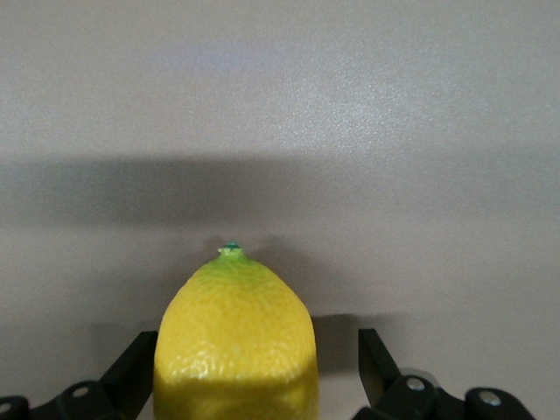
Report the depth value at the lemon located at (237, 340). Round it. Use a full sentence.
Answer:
Measured from the camera, the lemon located at (237, 340) is 0.10 meters away.
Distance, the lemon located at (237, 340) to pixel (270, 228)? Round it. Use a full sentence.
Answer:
Taking depth into account, the lemon located at (237, 340) and pixel (270, 228) are 0.06 meters apart.
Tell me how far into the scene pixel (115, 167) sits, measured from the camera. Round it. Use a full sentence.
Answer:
Pixel (115, 167) appears at a camera distance of 0.14 meters.
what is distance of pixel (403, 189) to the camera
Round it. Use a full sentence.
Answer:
From where the picture was taken, pixel (403, 189) is about 0.15 meters away.
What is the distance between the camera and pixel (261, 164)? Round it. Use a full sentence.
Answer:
Seen from the camera, pixel (261, 164) lies at a depth of 0.14 meters.
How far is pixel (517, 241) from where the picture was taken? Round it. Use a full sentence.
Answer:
The estimated depth of pixel (517, 241) from the camera is 0.15 meters.
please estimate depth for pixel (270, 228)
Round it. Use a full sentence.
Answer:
In this image, the depth of pixel (270, 228) is roughly 0.15 meters.
